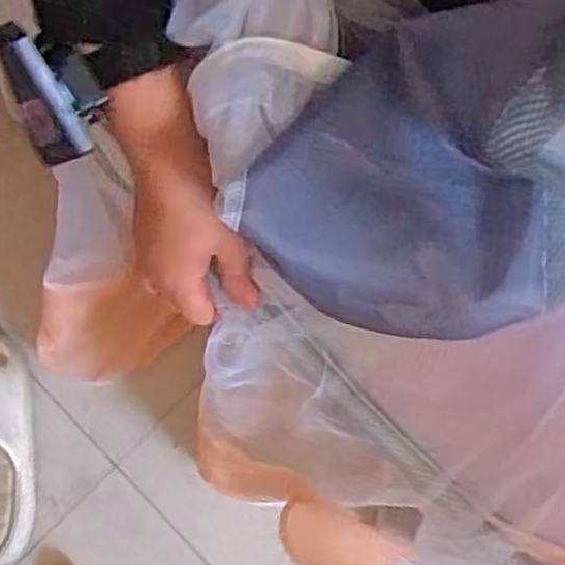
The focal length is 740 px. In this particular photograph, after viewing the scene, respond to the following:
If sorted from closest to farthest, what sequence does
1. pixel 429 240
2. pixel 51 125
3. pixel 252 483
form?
pixel 51 125 < pixel 429 240 < pixel 252 483

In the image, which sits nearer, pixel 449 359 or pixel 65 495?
pixel 449 359

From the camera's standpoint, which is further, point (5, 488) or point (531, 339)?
point (5, 488)

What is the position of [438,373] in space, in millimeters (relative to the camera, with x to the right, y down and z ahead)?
(96, 56, 452)

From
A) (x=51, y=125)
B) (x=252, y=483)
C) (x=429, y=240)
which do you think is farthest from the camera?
(x=252, y=483)

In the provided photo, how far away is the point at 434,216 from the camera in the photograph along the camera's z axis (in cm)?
42.7

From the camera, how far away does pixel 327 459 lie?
64.2 cm

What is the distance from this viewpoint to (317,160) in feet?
1.31

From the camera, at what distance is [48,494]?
0.87m

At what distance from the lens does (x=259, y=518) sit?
889mm

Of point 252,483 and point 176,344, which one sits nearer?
point 252,483

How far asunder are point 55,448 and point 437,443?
0.58 m

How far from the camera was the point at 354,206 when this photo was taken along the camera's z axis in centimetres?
40.8

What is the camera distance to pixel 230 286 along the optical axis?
488mm

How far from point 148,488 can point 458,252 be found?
596mm

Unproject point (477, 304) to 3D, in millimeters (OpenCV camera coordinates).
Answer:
(114, 13, 430)

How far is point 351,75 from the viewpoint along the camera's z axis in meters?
0.43

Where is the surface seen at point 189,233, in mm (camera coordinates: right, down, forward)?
(-56, -29, 448)

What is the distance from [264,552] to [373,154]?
60.2 centimetres

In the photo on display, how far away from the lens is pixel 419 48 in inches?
17.06

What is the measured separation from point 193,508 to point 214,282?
0.49 meters

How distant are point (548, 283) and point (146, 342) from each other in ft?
1.85

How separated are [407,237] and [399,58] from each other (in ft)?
0.34
